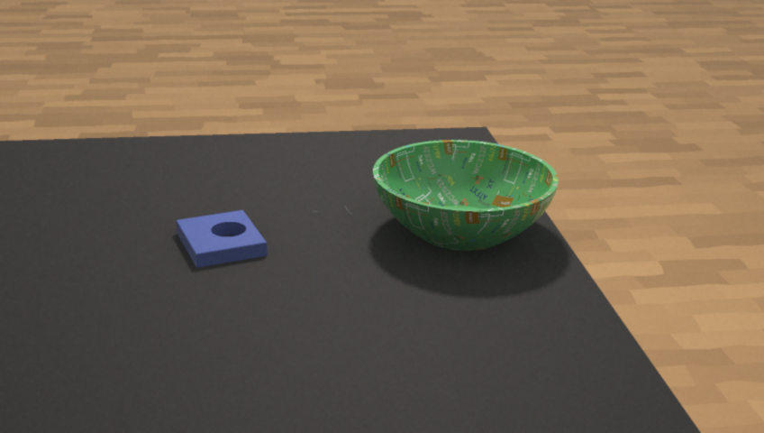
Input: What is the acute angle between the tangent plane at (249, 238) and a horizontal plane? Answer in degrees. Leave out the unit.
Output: 0
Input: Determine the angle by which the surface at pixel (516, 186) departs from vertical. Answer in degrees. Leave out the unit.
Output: 37
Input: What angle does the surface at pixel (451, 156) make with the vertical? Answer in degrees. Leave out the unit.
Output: 22
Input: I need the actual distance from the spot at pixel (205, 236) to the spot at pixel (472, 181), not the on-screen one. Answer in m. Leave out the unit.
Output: 0.233
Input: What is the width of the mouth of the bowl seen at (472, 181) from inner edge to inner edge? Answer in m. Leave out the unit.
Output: 0.138
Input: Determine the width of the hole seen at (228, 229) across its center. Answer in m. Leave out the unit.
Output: 0.027
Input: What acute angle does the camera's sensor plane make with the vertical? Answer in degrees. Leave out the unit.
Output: 25
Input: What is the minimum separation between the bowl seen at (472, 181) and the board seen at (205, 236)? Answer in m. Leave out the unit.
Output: 0.094
